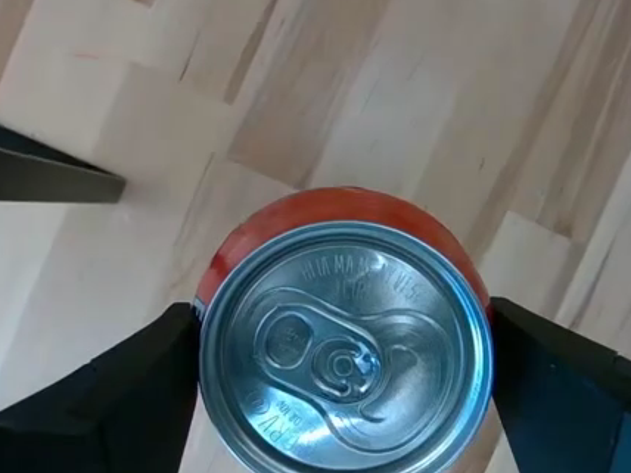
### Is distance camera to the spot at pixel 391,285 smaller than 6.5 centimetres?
nope

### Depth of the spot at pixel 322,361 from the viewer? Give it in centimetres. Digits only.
9.3

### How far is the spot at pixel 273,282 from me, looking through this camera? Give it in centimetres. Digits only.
9.0

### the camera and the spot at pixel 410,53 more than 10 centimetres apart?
yep

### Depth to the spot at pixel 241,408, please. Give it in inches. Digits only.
3.7

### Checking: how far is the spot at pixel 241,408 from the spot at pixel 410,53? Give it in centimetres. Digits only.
17.3

